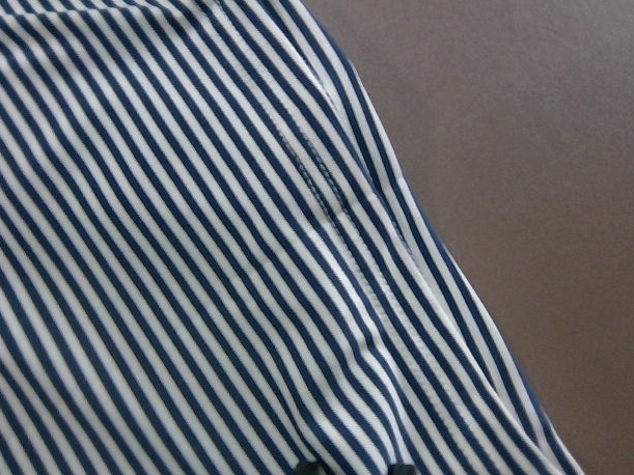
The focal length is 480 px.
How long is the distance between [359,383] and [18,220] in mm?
128

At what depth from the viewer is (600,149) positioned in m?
0.189

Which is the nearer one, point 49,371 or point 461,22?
point 49,371

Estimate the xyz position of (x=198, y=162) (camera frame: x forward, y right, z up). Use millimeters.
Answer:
(169, -42, 27)

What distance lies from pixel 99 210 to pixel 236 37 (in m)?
0.082

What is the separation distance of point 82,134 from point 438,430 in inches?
6.20

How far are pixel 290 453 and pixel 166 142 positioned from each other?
11.3 cm

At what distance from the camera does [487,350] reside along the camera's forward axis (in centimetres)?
16.3

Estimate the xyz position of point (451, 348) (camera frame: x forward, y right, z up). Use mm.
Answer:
(159, 45, -37)

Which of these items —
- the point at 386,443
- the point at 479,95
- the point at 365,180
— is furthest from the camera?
the point at 479,95

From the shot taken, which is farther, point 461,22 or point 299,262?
point 461,22

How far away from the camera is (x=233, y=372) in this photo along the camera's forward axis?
156mm

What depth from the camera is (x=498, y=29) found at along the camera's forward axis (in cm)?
19.9

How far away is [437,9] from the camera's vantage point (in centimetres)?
19.9

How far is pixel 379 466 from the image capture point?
145 millimetres

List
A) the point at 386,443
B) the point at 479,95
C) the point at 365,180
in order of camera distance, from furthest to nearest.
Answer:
the point at 479,95 → the point at 365,180 → the point at 386,443

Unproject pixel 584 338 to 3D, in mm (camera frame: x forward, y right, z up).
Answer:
(172, 96, -36)

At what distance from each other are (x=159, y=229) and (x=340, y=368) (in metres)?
0.077

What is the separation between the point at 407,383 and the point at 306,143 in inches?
3.49

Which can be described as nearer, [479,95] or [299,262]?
[299,262]

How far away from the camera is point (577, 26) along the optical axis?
201 mm

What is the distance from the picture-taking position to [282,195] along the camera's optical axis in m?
0.166

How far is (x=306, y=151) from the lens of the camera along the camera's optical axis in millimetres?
170
